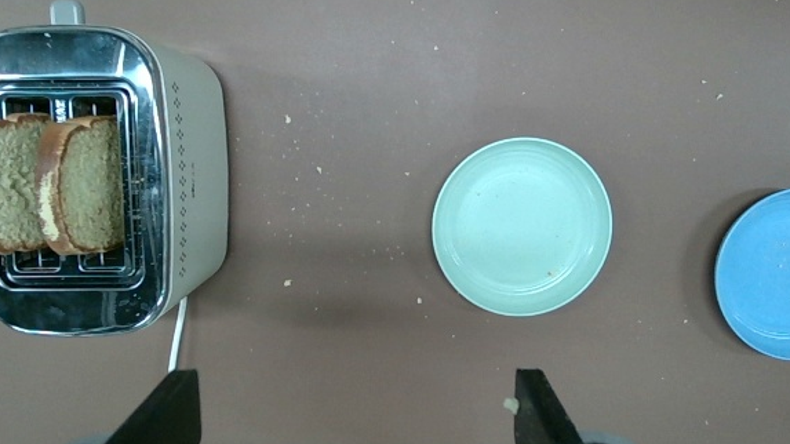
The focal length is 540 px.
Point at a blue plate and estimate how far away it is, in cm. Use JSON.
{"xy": [782, 272], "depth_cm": 60.3}
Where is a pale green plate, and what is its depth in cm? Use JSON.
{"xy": [520, 226], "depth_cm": 59.8}
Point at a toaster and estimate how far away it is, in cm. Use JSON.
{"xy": [189, 173], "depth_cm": 46.5}
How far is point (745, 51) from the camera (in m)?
0.59
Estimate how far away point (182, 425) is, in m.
0.14
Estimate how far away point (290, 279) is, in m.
0.61
